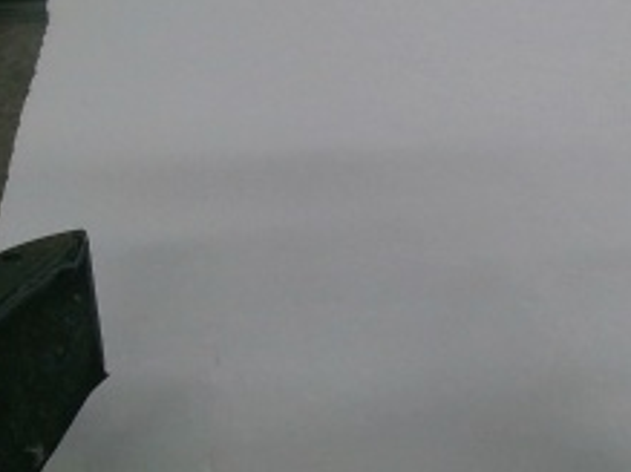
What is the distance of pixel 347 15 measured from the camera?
0.652ft

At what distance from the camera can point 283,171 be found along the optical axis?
6.44 inches

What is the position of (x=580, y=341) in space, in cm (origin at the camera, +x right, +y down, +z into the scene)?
(5.8, 2.3, 13.4)

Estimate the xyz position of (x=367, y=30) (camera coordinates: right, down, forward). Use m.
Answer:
(0.016, -0.064, 0.194)

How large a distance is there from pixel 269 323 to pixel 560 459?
6.6 cm

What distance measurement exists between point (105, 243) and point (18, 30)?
1119mm

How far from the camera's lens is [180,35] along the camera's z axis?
0.639ft

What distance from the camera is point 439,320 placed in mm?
138

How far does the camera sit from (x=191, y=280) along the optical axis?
0.146 m

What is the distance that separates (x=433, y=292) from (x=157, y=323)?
0.205 ft

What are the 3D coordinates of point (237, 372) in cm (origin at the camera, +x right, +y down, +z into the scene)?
(-1.6, 2.9, 13.3)

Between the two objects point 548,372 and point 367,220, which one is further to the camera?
point 367,220

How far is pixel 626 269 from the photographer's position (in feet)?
0.473

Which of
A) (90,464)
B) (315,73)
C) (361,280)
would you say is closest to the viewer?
(90,464)

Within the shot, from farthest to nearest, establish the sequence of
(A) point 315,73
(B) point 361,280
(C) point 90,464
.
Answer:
(A) point 315,73, (B) point 361,280, (C) point 90,464

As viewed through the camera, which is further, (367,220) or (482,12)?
(482,12)

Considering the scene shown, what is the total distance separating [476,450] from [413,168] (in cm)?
7.3

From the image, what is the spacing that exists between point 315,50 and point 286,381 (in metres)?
0.105

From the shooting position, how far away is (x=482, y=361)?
133 mm

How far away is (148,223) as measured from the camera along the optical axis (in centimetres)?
15.5

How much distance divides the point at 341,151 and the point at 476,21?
0.070m

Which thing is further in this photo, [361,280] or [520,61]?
[520,61]

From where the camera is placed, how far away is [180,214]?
0.157 metres
